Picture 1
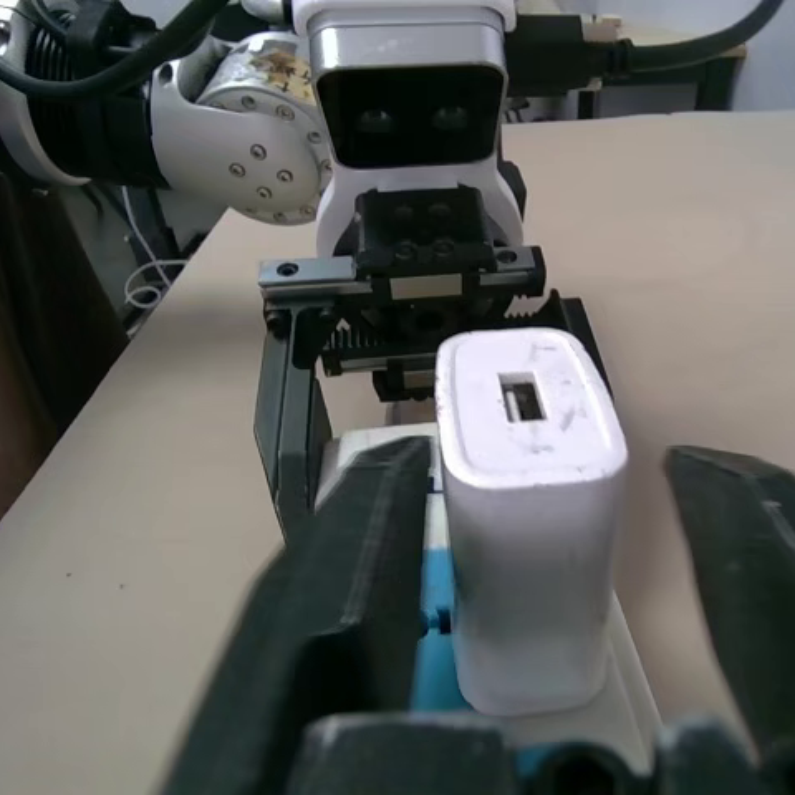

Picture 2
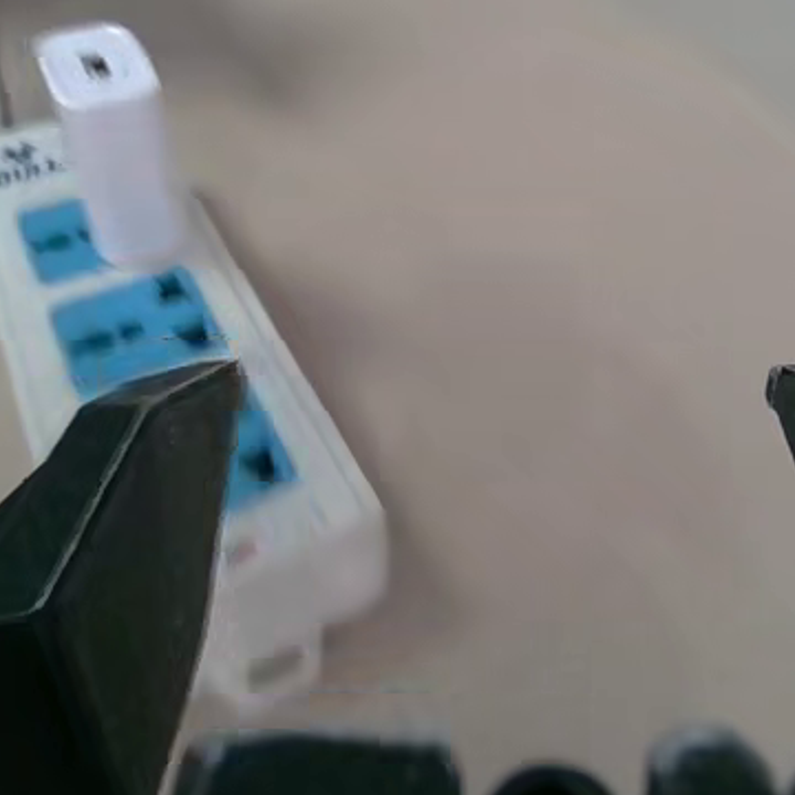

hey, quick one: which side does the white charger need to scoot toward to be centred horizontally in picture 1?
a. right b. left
b. left
